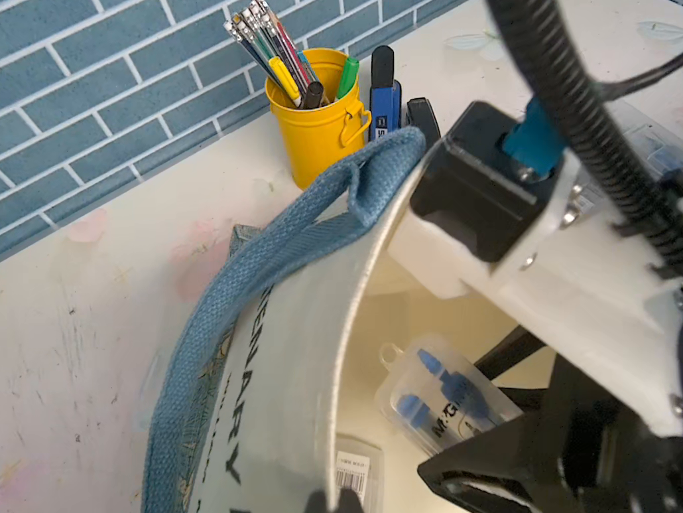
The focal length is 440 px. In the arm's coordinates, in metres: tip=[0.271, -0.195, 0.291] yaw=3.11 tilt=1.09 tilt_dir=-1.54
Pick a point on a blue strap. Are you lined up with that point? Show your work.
Blue strap: at (371, 174)
Going straight down, the gripper lands at: (332, 495)
Error right in the picture: about 0.013 m
Error up in the picture: about 0.078 m
Picture right, in the arm's axes = (cos(yaw), sin(yaw)) = (cos(3.11), sin(3.11)) = (-1.000, 0.032)
Picture up, in the arm's axes = (-sin(yaw), cos(yaw)) = (-0.032, -1.000)
Move = error right * picture right + error up * picture up = 0.013 * (-1.000, 0.032) + 0.078 * (-0.032, -1.000) = (-0.015, -0.078) m
Target = tip + move = (0.271, -0.195) + (-0.015, -0.078) = (0.256, -0.273) m
Distance to move = sqrt((-0.015)^2 + (-0.078)^2) = 0.079 m
Lined up (within 0.02 m)? 0.079 >= 0.02, so no
